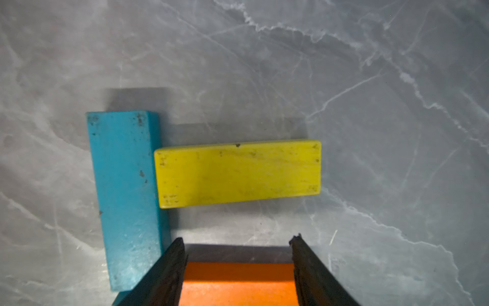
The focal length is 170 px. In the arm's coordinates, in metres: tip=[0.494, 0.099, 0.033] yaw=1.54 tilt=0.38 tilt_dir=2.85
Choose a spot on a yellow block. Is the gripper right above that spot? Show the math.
Yellow block: pixel (233, 172)
Going straight down, the gripper lands at: (237, 229)
Error right in the picture ≈ -0.004 m
Error up in the picture ≈ 0.039 m
Picture right, in the arm's axes = (cos(yaw), sin(yaw)) = (cos(1.54), sin(1.54)) = (0.031, 1.000)
Picture up, in the arm's axes = (-sin(yaw), cos(yaw)) = (-1.000, 0.031)
Move = error right × picture right + error up × picture up = -0.004 × (0.031, 1.000) + 0.039 × (-1.000, 0.031) = (-0.039, -0.003) m
Target = tip + move = (0.494, 0.099) + (-0.039, -0.003) = (0.455, 0.096) m
Length of the move = √((-0.039)² + (-0.003)²) = 0.039 m
Lined up (within 0.02 m)? 0.039 ≥ 0.02, so no
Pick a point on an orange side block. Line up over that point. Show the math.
Orange side block: pixel (216, 284)
Going straight down, the gripper lands at: (237, 229)
Error right in the picture ≈ -0.013 m
Error up in the picture ≈ -0.023 m
Picture right, in the arm's axes = (cos(yaw), sin(yaw)) = (cos(1.54), sin(1.54)) = (0.031, 1.000)
Picture up, in the arm's axes = (-sin(yaw), cos(yaw)) = (-1.000, 0.031)
Move = error right × picture right + error up × picture up = -0.013 × (0.031, 1.000) + (-0.023) × (-1.000, 0.031) = (0.023, -0.014) m
Target = tip + move = (0.494, 0.099) + (0.023, -0.014) = (0.517, 0.085) m
Length of the move = √(0.023² + (-0.014)²) = 0.027 m
Lined up before the move (within 0.02 m)? 0.027 ≥ 0.02, so no
